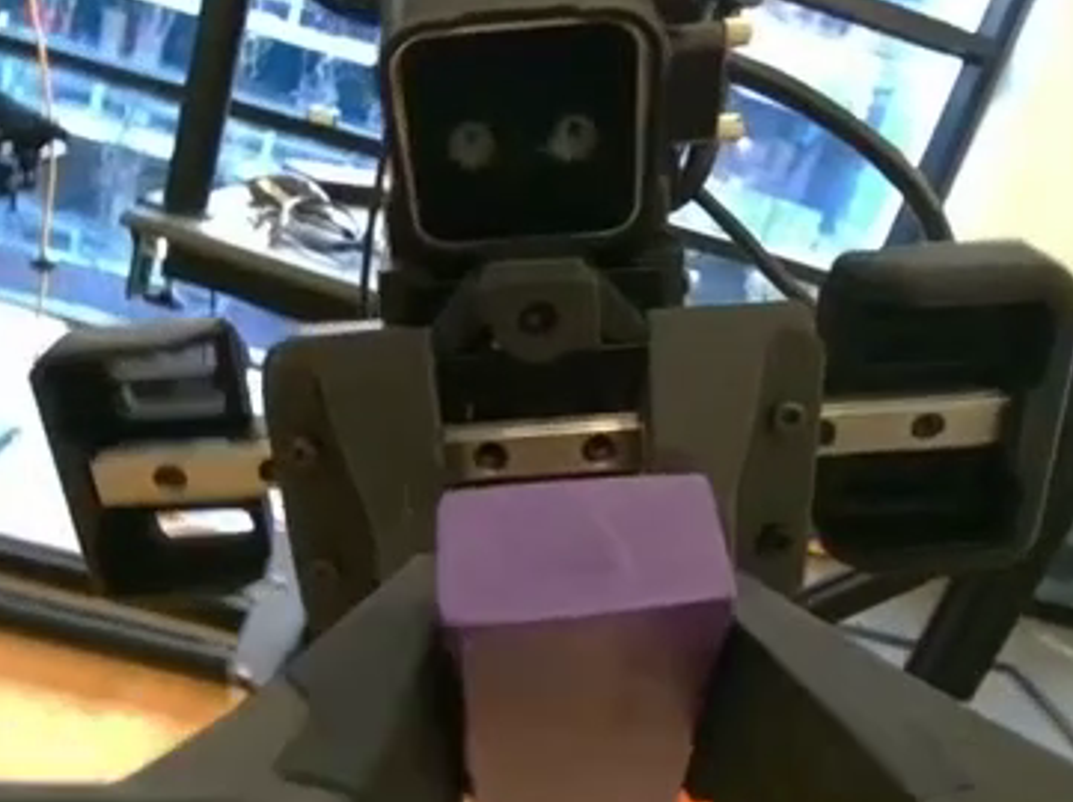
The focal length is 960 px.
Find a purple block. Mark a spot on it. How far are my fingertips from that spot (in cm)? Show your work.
Where the fingertips would meet: at (574, 602), depth ≈ 11.0 cm
Purple block: at (584, 562), depth ≈ 8.7 cm
Forward = object depth - fingertip depth = 8.7 - 11.0 = -2.3 cm
Right of the fingertips ≈ -0.1 cm
Down from the fingertips ≈ -0.7 cm
Total distance = √(forward² + right² + down²) = √((-2.3)² + (-0.1)² + (-0.7)²) = 2.4 cm
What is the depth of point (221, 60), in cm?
99.6
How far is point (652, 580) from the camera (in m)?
0.085
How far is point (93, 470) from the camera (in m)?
0.193
